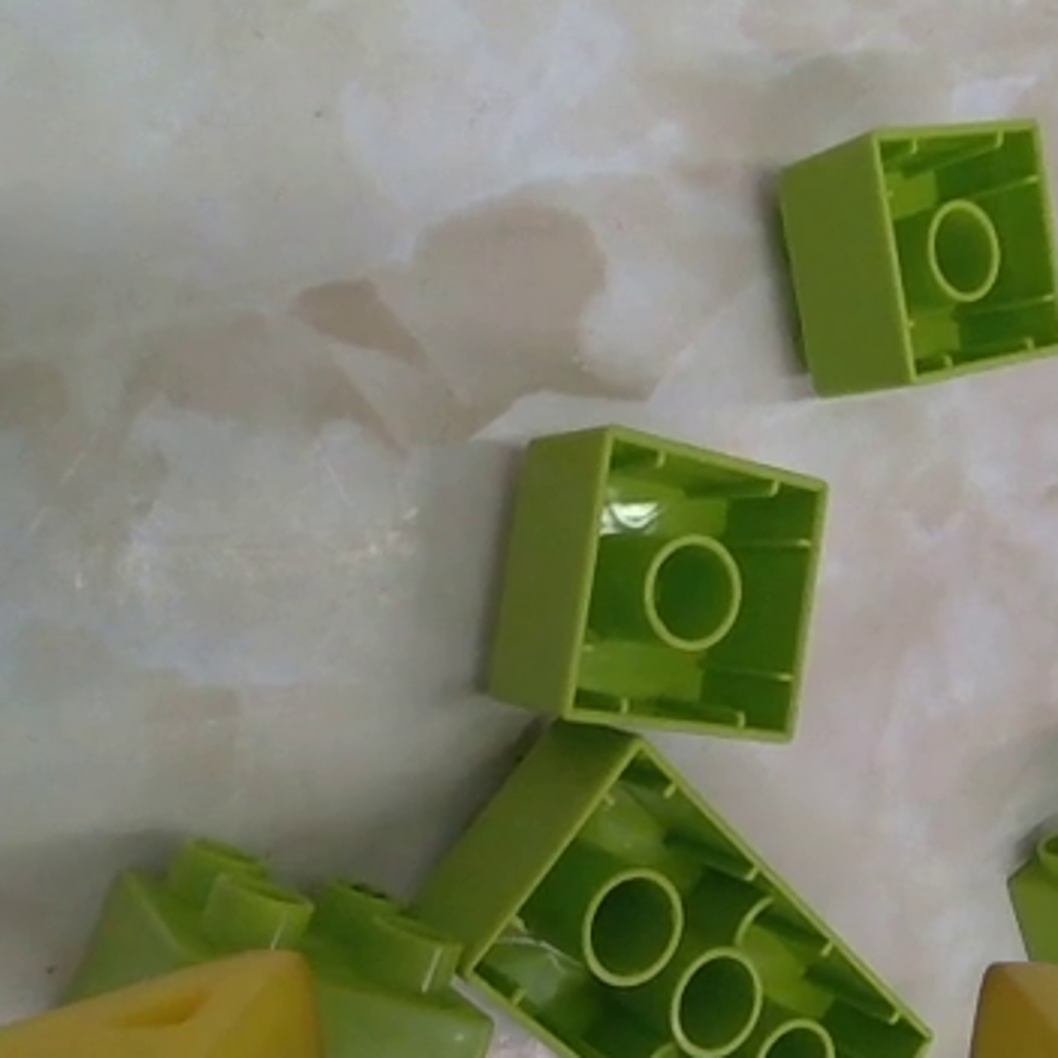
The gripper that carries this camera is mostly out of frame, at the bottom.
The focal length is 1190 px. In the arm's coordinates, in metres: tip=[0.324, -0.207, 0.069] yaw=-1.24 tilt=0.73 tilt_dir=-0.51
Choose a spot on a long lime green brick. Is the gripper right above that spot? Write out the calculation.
Long lime green brick: pixel (673, 969)
Going straight down, the gripper lands at: (458, 917)
Offset right in the image: about 0.026 m
Offset up in the image: about -0.009 m
Image right, in the arm's axes = (cos(yaw), sin(yaw)) = (cos(-1.24), sin(-1.24)) = (0.325, -0.946)
Image up, in the arm's axes = (-sin(yaw), cos(yaw)) = (0.946, 0.325)
Move = offset right * image right + offset up * image up = 0.026 * (0.325, -0.946) + (-0.009) * (0.946, 0.325) = (0.000, -0.028) m
Goal = tip + move = (0.324, -0.207) + (0.000, -0.028) = (0.324, -0.235) m
Length of the move = sqrt(0.000^2 + (-0.028)^2) = 0.028 m
Lined up (within 0.02 m)? 0.028 >= 0.02, so no
